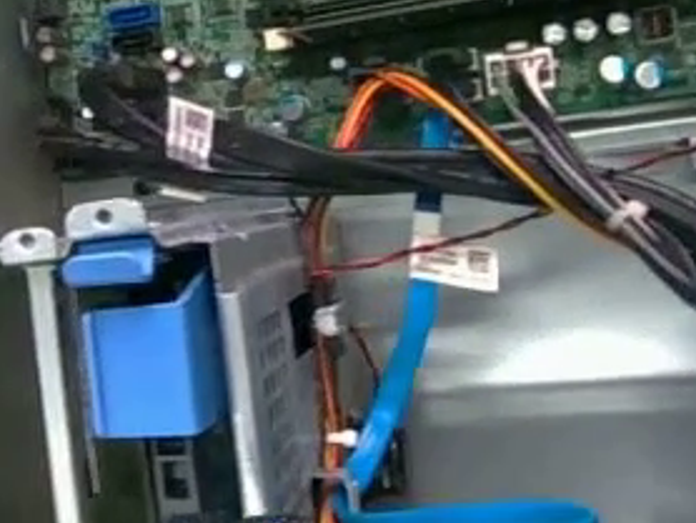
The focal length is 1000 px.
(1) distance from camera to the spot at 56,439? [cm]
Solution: About 20.4 centimetres.
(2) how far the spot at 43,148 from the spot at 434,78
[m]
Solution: Looks like 0.126 metres.
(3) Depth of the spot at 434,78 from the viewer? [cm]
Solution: About 30.4 centimetres.
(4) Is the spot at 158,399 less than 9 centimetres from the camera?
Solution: No.
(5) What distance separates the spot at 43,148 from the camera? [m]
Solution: Approximately 0.312 metres.
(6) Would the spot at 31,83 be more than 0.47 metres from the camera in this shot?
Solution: No.
